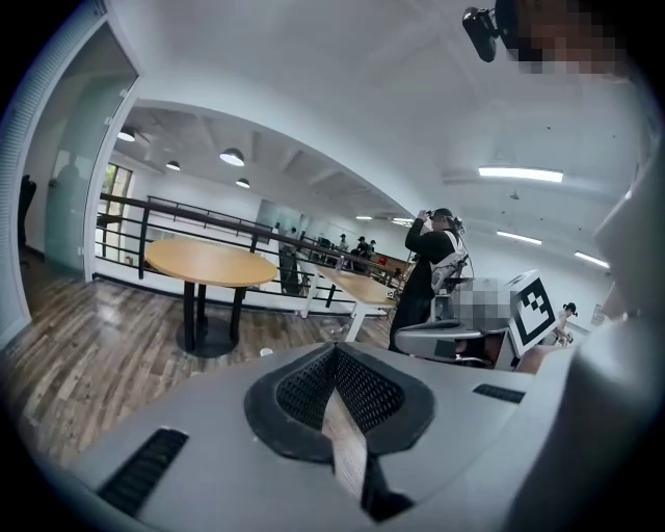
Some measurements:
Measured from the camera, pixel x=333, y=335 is 1.93 m away.
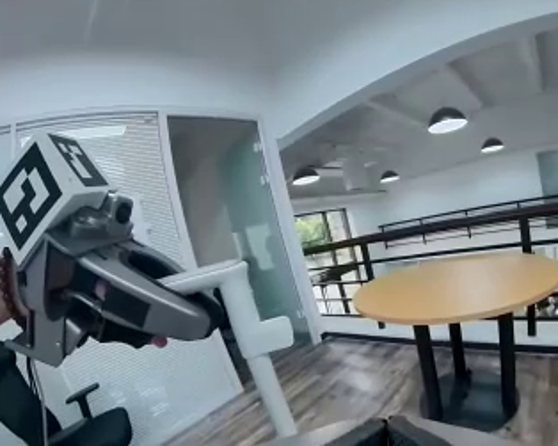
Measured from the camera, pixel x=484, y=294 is 0.72 m away.
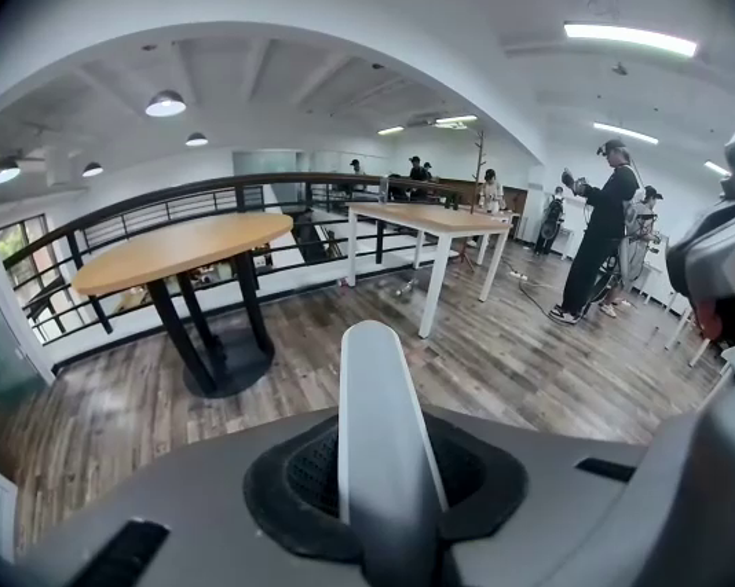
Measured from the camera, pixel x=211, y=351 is 1.13 m away.
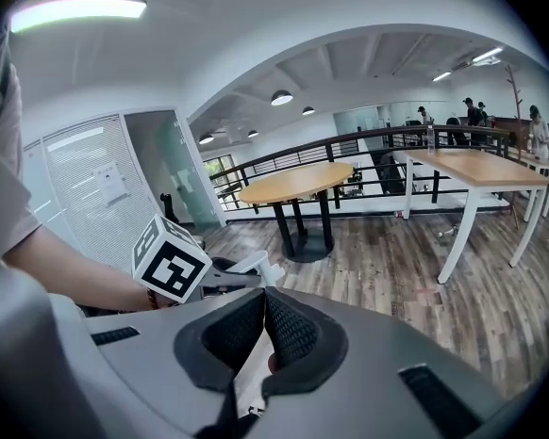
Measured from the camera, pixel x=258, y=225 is 2.28 m away.
